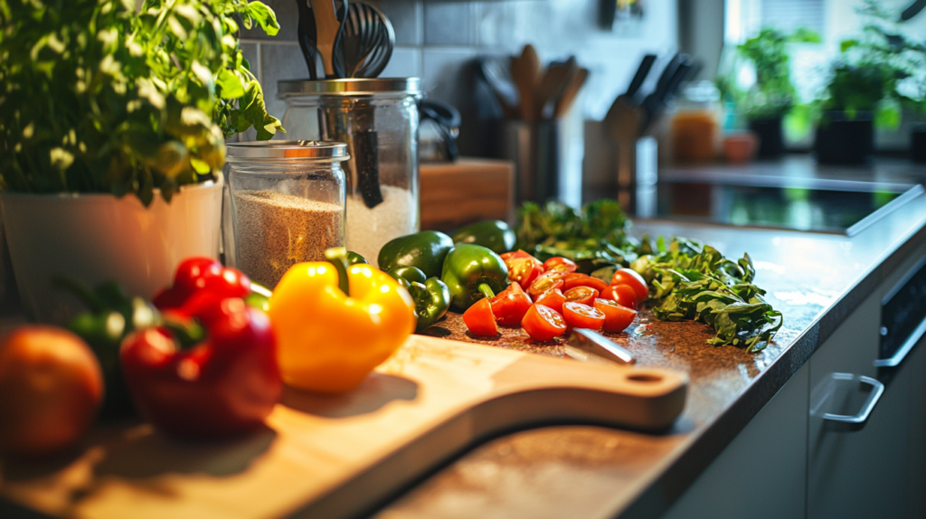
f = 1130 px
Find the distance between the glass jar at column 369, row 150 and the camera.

I'd estimate 0.998 m.

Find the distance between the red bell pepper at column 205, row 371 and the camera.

I'd estimate 0.622 m.

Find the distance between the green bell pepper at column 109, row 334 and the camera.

I'd estimate 0.648 m.

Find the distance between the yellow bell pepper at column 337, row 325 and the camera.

I'd estimate 0.695 m.

